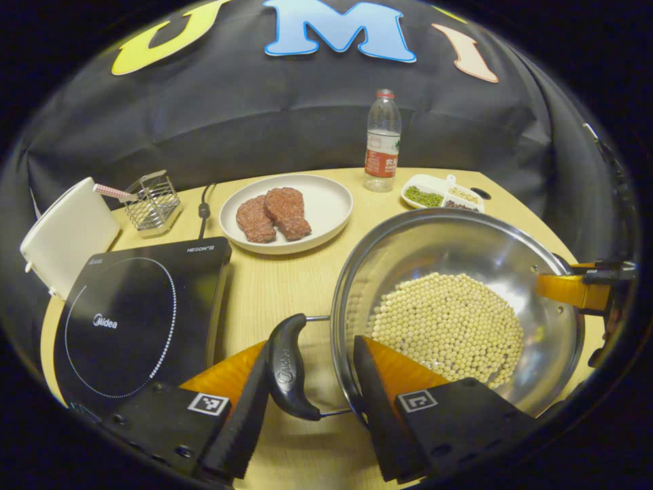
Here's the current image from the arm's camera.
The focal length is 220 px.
For the meat plate at 323,204 and the induction cooktop at 139,313, whose distance to the camera is larger? Reply in plain English.
Of the pair the meat plate at 323,204 and the induction cooktop at 139,313, the one farther out is the meat plate.
Let me know the depth of the surface at 288,121. Reply in plain English.
The surface at 288,121 appears at a camera distance of 0.400 m.
The surface at 364,397 — depth? Reply in plain English.
The surface at 364,397 is at a depth of 0.088 m.
What's the camera depth reading for the surface at 411,296? Reply in plain English.
The surface at 411,296 has a depth from the camera of 0.211 m.
Measure the meat plate at 323,204 to the induction cooktop at 139,313, straight line. Reply in plain English.
The distance of the meat plate at 323,204 from the induction cooktop at 139,313 is about 0.315 m.
